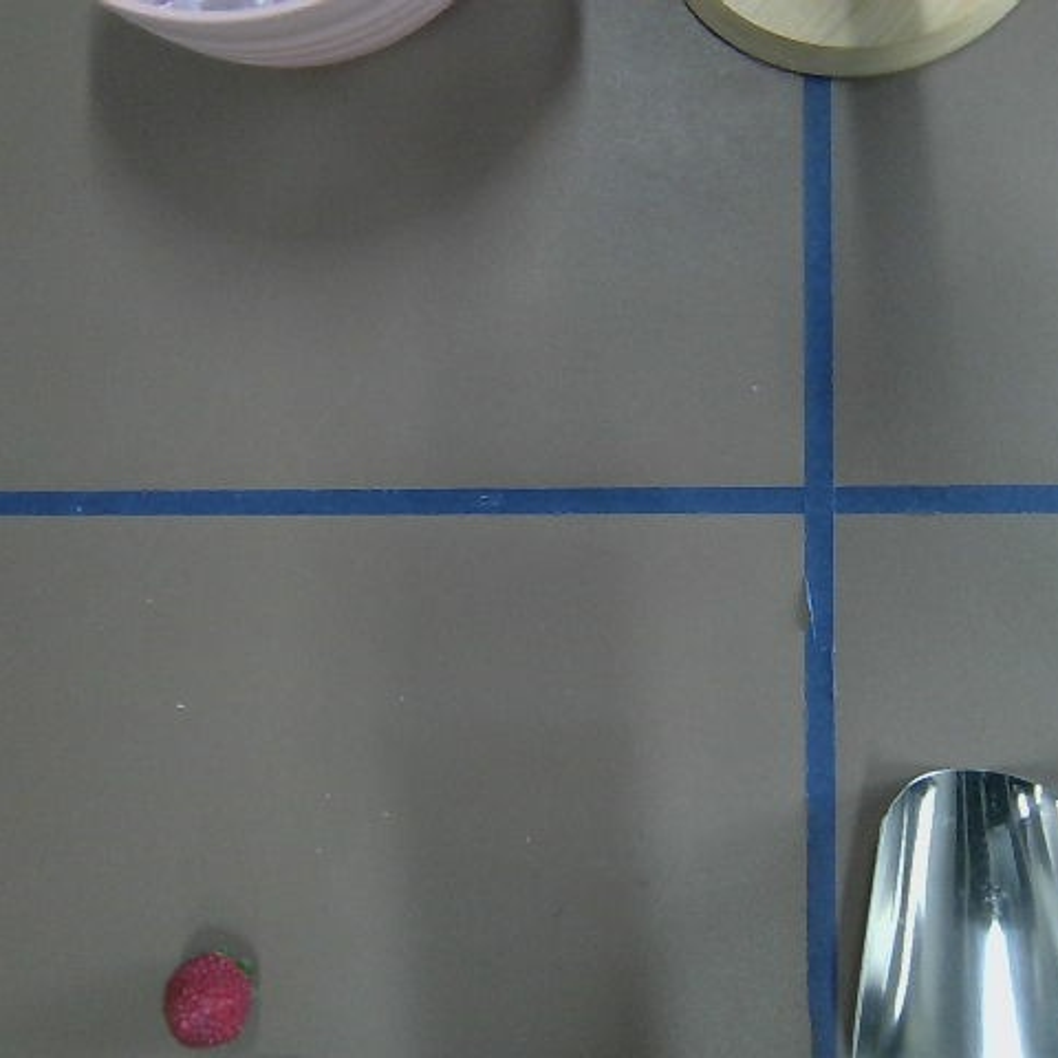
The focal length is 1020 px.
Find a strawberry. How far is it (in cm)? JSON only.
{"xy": [210, 990], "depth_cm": 36.4}
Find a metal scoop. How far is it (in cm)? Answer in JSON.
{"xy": [999, 935], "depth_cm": 33.5}
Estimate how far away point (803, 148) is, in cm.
38.1
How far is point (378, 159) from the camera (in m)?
0.404
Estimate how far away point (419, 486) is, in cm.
39.1
